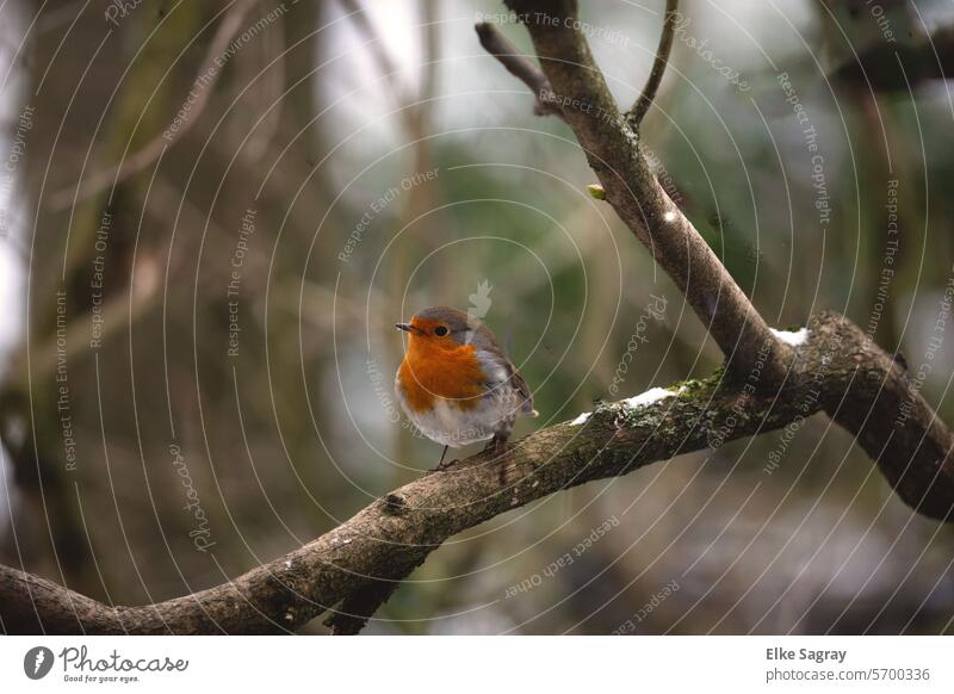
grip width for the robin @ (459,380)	0.07 m
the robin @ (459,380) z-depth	0.83 m
